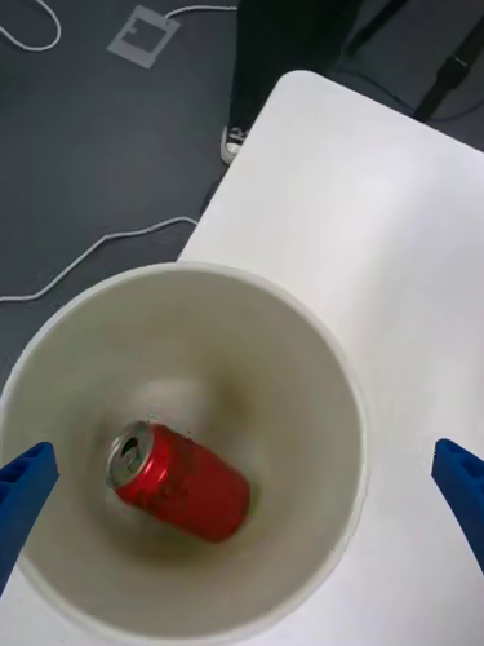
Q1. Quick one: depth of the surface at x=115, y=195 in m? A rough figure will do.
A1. 1.41 m

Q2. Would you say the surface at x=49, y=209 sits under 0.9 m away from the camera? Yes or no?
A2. No

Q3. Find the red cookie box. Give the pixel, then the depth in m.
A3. Red cookie box not visible

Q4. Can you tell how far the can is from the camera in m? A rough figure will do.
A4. 0.36 m

